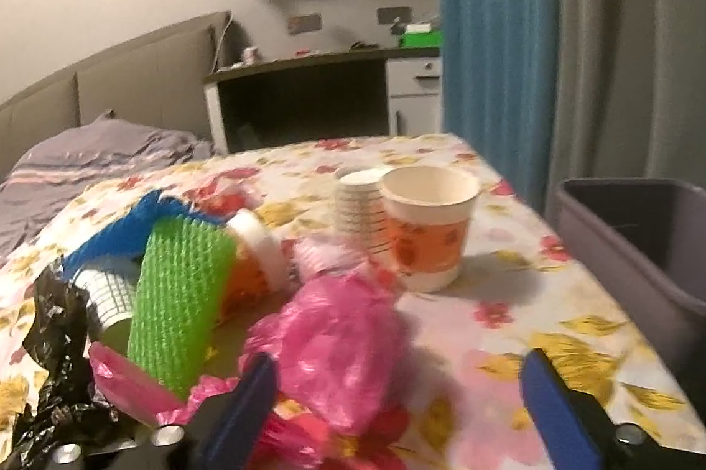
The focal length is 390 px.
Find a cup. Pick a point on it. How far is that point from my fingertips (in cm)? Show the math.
Where the fingertips would meet: at (399, 368), depth ~ 12.9 cm
Cup: at (417, 245), depth ~ 26.6 cm
Ahead = object depth - fingertip depth = 26.6 - 12.9 = 13.7 cm
Right of the fingertips ~ 1.4 cm
Down from the fingertips ~ -4.8 cm
Distance = sqrt(ahead**2 + right**2 + down**2) = sqrt(13.7**2 + 1.4**2 + (-4.8)**2) = 14.6 cm
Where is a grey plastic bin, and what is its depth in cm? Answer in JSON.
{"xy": [701, 279], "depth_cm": 37.3}
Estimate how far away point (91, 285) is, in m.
0.212
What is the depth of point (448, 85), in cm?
124.6
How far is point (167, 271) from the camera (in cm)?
20.2
